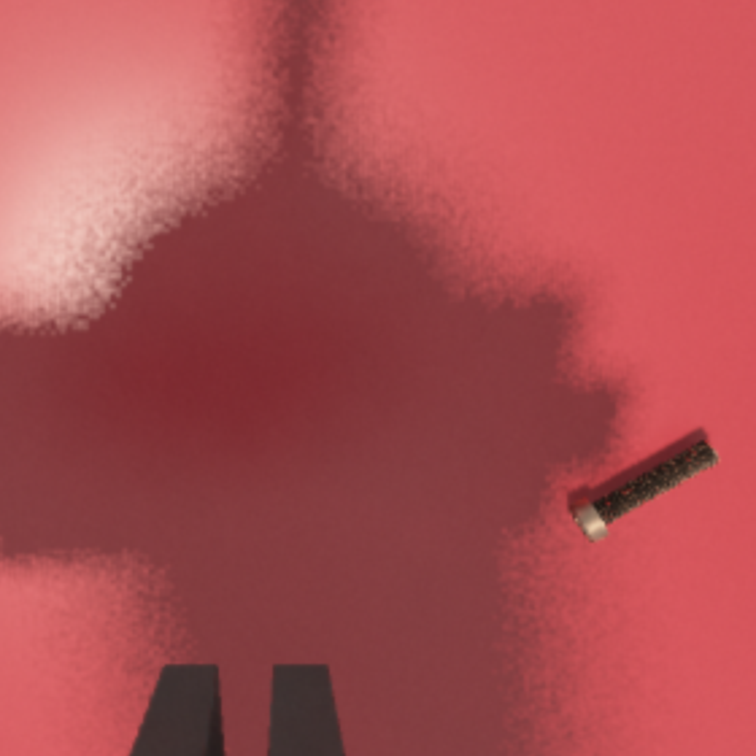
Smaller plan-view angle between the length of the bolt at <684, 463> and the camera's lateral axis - 30°
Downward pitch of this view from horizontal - 67°
